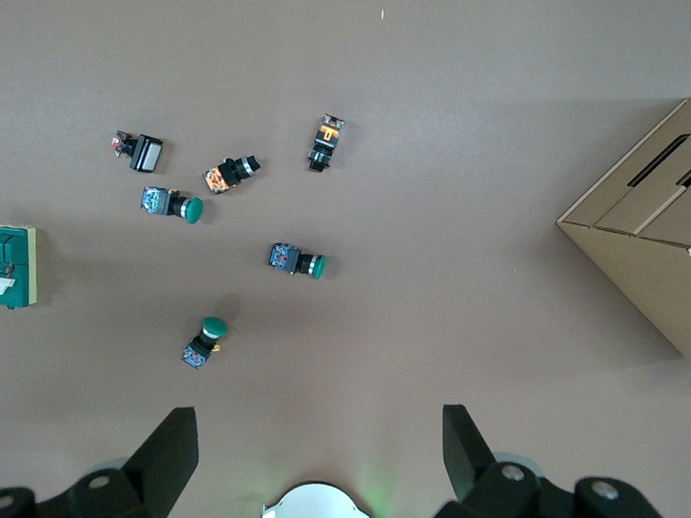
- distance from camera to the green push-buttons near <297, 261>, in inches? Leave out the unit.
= 23.9
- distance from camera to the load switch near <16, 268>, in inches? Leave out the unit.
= 24.0
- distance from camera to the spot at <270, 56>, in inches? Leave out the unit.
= 22.8
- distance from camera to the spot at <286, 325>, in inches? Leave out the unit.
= 25.8
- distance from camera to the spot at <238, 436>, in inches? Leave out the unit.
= 27.3
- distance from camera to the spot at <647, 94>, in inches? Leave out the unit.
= 22.9
